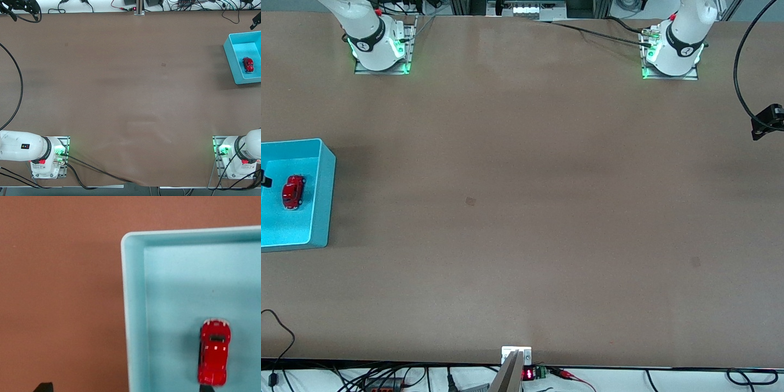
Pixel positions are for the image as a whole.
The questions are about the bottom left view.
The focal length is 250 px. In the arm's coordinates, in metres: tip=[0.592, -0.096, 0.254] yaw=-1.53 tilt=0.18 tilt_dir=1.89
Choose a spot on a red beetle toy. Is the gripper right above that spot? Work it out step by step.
Red beetle toy: at (215, 360)
Where the gripper would land: (162, 311)
Error right in the picture ~ 0.081 m
Error up in the picture ~ -0.063 m
Picture right, in the arm's axes = (cos(yaw), sin(yaw)) = (cos(-1.53), sin(-1.53)) = (0.041, -0.999)
Picture up, in the arm's axes = (-sin(yaw), cos(yaw)) = (0.999, 0.041)
Move = error right * picture right + error up * picture up = 0.081 * (0.041, -0.999) + (-0.063) * (0.999, 0.041) = (-0.060, -0.084) m
New position = tip + move = (0.592, -0.096) + (-0.060, -0.084) = (0.532, -0.180) m
Length of the move = sqrt((-0.060)**2 + (-0.084)**2) = 0.103 m
Lined up (within 0.02 m)? 0.103 >= 0.02, so no
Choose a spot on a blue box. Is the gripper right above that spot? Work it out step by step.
Blue box: at (133, 338)
Where the gripper would land: (162, 311)
Error right in the picture ~ -0.033 m
Error up in the picture ~ -0.022 m
Picture right, in the arm's axes = (cos(yaw), sin(yaw)) = (cos(-1.53), sin(-1.53)) = (0.041, -0.999)
Picture up, in the arm's axes = (-sin(yaw), cos(yaw)) = (0.999, 0.041)
Move = error right * picture right + error up * picture up = -0.033 * (0.041, -0.999) + (-0.022) * (0.999, 0.041) = (-0.023, 0.032) m
New position = tip + move = (0.592, -0.096) + (-0.023, 0.032) = (0.569, -0.064) m
Length of the move = sqrt((-0.023)**2 + 0.032**2) = 0.039 m
Lined up (within 0.02 m)? 0.039 >= 0.02, so no
